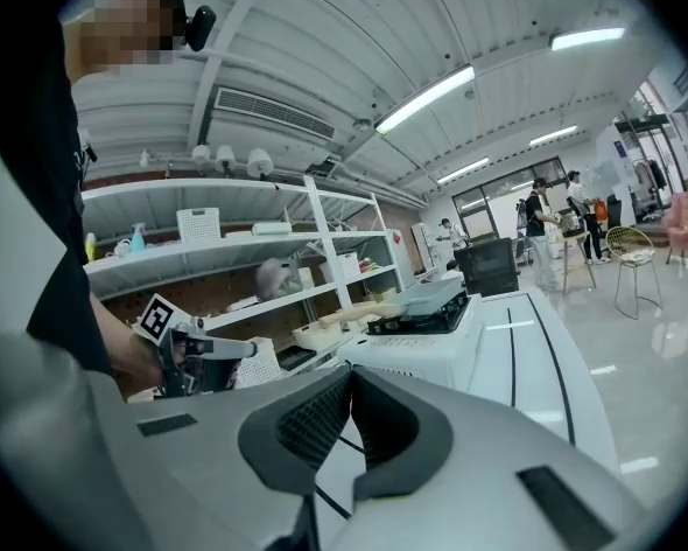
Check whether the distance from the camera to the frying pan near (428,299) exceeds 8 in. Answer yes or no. yes
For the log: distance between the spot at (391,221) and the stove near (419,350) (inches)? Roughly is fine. 157 in
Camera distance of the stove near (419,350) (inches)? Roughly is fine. 10 in
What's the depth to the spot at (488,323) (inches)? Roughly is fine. 15 in
